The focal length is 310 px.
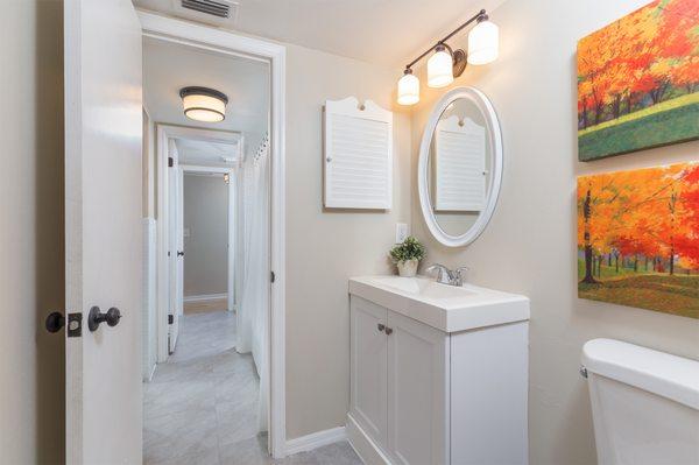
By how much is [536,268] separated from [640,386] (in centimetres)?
53

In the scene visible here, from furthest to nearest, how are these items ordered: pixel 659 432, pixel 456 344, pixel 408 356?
pixel 408 356 > pixel 456 344 > pixel 659 432

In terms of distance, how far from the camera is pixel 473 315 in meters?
1.13

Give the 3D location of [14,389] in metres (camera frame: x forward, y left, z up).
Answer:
(0.73, 0.78, -0.37)

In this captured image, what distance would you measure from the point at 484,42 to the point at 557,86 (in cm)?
35

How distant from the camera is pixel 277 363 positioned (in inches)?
64.7

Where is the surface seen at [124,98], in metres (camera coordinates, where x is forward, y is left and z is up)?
(1.17, 0.84, 0.50)

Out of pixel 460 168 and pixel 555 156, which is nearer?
pixel 555 156

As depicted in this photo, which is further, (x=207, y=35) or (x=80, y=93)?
(x=207, y=35)

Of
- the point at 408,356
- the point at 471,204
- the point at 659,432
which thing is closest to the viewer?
the point at 659,432

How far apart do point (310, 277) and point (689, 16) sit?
1655 millimetres

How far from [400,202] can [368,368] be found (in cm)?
99

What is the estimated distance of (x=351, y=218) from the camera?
6.02 feet

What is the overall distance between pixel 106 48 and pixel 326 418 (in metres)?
1.91

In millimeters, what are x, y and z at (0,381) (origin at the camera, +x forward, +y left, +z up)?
(674, 749, -320)

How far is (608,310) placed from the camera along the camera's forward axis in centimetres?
103

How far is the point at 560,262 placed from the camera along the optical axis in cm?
116

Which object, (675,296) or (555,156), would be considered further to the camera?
(555,156)

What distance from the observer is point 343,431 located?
178cm

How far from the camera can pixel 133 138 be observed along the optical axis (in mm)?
1293

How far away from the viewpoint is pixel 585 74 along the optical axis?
3.52ft

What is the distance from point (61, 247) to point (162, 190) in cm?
200

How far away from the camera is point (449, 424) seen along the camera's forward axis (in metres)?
1.10
